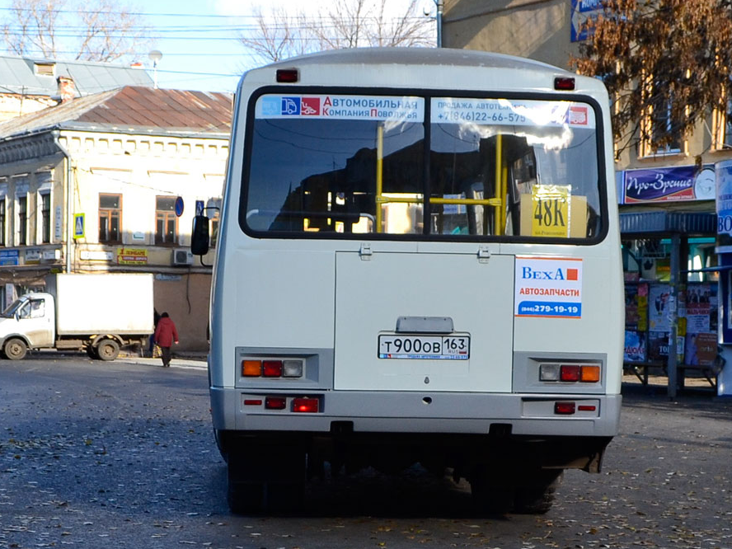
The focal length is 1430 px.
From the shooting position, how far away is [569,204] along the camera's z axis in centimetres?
902

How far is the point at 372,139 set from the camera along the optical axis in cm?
900

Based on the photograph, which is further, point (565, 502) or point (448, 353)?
point (565, 502)

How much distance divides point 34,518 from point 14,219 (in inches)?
1972

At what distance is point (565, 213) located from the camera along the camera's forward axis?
900 centimetres

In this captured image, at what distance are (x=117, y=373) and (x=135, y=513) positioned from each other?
24.6 metres

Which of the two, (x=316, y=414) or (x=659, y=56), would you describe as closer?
(x=316, y=414)

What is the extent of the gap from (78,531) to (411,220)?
9.64 ft

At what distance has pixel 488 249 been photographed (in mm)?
8893

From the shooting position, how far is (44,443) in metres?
15.8

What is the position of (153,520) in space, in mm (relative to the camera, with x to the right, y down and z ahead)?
(-1440, 1671, 9761)

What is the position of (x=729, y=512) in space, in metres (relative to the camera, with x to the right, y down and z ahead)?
(2.65, 1.73, 10.35)

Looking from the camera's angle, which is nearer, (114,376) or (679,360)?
(679,360)

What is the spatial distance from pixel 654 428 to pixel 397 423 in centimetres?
994

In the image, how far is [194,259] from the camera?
55764mm

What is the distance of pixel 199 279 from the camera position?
55.8 metres

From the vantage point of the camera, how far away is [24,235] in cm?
5747

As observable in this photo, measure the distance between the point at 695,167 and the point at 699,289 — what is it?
6.48 meters

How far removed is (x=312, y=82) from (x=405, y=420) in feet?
7.27

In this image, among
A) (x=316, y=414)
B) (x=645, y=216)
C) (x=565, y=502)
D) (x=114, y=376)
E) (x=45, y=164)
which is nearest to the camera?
(x=316, y=414)

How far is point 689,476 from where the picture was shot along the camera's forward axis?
41.8 feet

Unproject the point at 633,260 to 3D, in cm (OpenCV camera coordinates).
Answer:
(526, -28, 2793)

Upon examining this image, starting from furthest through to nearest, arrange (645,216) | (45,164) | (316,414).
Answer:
(45,164) > (645,216) > (316,414)
